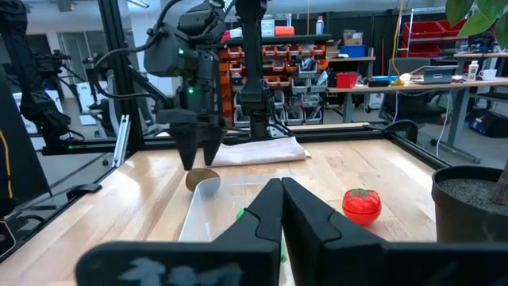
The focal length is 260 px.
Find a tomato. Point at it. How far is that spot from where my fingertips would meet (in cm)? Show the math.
Where the fingertips would meet: at (280, 187), depth ≈ 10.9 cm
Tomato: at (360, 201), depth ≈ 36.3 cm
Ahead = object depth − fingertip depth = 36.3 − 10.9 = 25.4 cm
Right of the fingertips ≈ 13.8 cm
Down from the fingertips ≈ 6.3 cm
Straight-line distance = √(ahead² + right² + down²) = √(25.4² + 13.8² + 6.3²) = 29.6 cm
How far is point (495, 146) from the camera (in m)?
2.532
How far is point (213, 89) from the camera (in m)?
0.458
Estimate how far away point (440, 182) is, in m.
0.311
